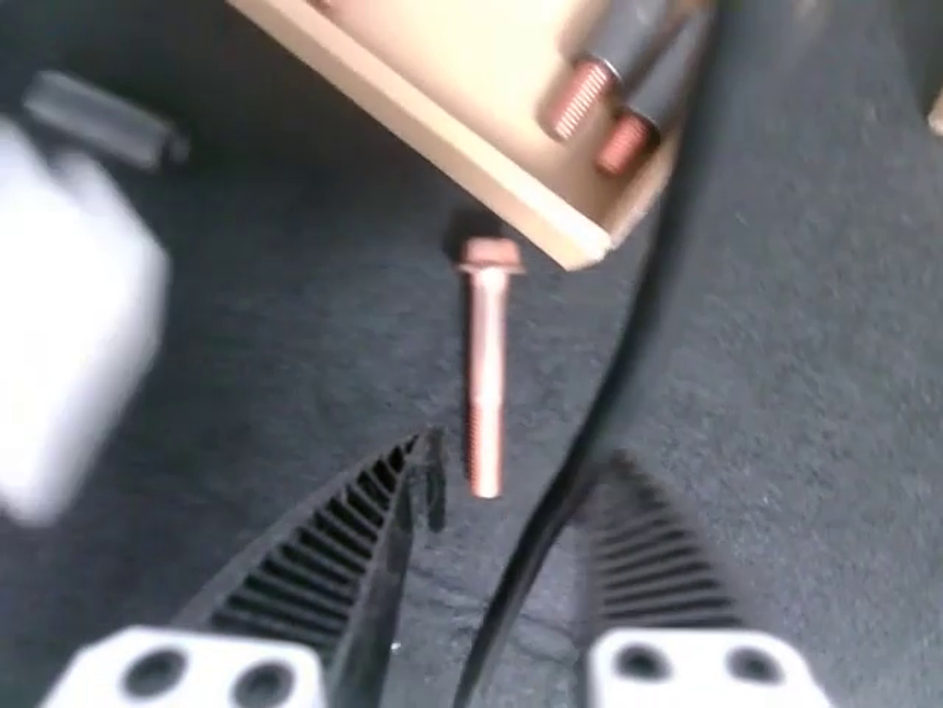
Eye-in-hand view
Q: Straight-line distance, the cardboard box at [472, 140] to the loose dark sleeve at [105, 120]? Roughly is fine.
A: approx 4 inches
